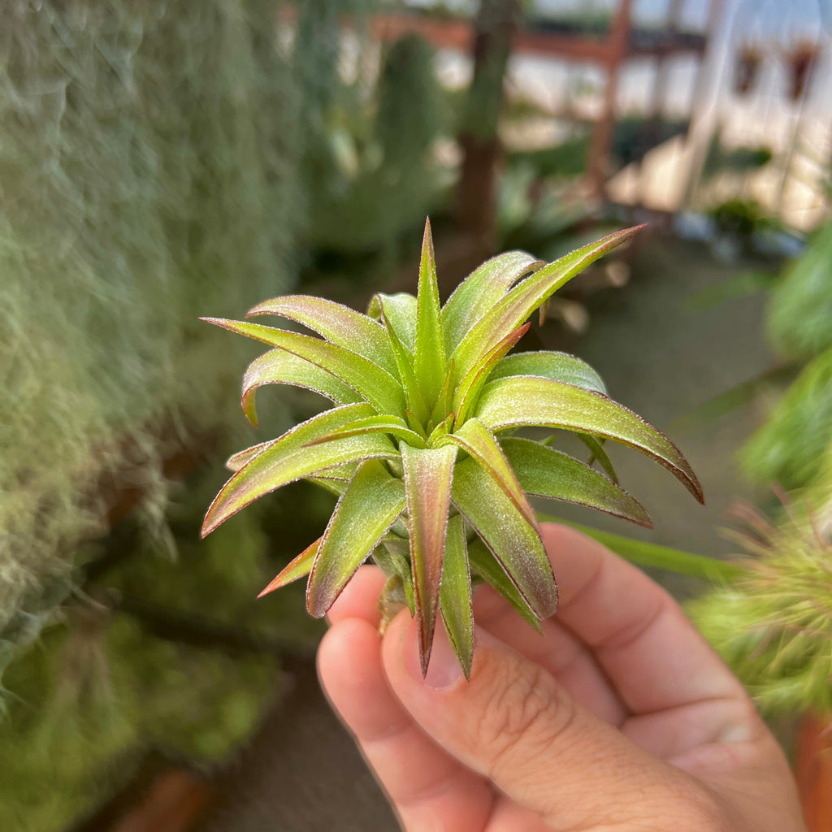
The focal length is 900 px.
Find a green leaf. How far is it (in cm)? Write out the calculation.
Position in the image: (426, 530)
Edge pixels: (423, 673), (428, 448)
Apparent size = √((428 − 423)² + (673 − 448)²) = 225 px
Real size ≈ 4.2 cm
Depth = focal length × real size ÷ apparent size = 900 × 4.2 ÷ 225 = 16.8 cm
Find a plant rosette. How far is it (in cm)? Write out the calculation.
Position in the image: (439, 439)
Edge pixels: (227, 463), (652, 426)
Apparent size = √((652 − 227)² + (463 − 426)²) = 427 px
Real size ≈ 9.0 cm
Depth = focal length × real size ÷ apparent size = 900 × 9.0 ÷ 427 = 19.0 cm
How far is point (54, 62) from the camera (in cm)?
28.0
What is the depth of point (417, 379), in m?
0.199
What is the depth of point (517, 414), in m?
0.181
